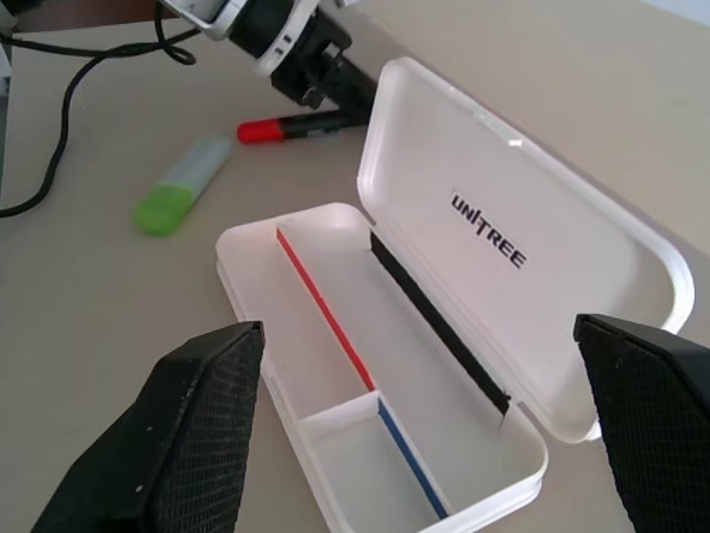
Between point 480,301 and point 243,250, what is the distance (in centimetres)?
13.6

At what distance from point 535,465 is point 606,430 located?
13.4 centimetres

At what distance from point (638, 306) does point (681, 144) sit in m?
0.321

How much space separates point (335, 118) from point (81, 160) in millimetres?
185

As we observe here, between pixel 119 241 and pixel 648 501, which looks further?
pixel 119 241

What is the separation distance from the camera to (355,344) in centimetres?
26.7

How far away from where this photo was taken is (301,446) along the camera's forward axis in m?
0.210

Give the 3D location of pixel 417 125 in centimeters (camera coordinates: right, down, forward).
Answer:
(3.1, -6.9, 27.5)

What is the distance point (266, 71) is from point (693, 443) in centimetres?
37.1

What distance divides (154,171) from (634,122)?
0.378m

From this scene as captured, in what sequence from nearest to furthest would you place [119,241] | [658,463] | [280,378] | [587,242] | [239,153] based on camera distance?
[658,463]
[587,242]
[280,378]
[119,241]
[239,153]

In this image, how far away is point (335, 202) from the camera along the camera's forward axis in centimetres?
33.1

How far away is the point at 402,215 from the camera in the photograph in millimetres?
302

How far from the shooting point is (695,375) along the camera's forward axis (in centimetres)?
6.9

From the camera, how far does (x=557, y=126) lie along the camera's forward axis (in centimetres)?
44.8

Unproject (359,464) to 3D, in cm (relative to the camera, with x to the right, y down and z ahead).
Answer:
(0.2, 7.8, 21.8)

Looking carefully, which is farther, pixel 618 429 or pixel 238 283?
pixel 238 283

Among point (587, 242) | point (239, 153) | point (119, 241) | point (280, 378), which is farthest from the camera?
point (239, 153)

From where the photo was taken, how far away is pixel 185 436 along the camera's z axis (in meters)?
0.065

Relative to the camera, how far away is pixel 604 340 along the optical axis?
0.300 ft

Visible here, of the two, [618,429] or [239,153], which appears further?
[239,153]

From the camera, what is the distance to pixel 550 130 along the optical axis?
1.454ft

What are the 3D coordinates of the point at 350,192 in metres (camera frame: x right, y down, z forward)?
(-0.003, -0.048, 0.369)
